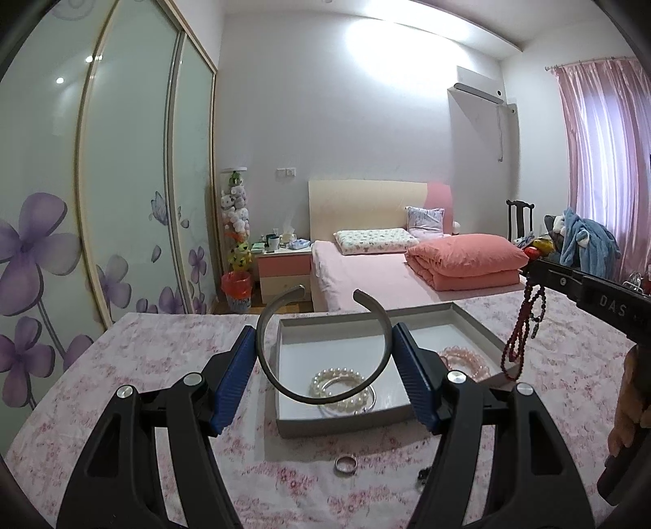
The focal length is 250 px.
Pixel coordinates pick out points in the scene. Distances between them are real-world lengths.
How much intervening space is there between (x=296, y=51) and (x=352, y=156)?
129.2cm

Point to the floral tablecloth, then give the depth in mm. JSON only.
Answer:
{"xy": [142, 366], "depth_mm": 296}

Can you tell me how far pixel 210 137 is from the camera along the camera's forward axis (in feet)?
6.295

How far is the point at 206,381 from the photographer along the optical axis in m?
0.069

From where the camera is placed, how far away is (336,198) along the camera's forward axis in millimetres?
2228

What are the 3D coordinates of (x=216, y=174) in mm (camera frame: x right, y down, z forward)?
(-1008, -837, 2078)

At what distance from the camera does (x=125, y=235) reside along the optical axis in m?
0.873

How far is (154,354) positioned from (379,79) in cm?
274.5

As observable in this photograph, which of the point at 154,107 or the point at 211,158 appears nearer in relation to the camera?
the point at 154,107

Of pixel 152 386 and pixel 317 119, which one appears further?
pixel 317 119

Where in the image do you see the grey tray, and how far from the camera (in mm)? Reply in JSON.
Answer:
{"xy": [341, 425], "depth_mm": 216}

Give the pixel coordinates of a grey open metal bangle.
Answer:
[284, 386]

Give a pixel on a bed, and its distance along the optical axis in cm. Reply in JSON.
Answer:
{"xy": [378, 277], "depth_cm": 148.9}

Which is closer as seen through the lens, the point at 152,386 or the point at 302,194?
the point at 152,386

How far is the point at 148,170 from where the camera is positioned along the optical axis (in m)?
1.037

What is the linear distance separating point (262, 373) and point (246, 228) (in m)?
1.945

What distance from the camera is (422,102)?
209.8 cm

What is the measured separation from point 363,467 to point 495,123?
11.533 ft

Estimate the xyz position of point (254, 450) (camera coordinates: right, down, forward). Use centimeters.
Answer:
(-7.1, 18.8, 19.6)

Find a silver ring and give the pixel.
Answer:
[346, 464]

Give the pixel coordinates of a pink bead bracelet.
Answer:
(464, 359)

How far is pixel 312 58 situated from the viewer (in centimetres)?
186.3

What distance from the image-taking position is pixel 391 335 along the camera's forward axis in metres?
0.111
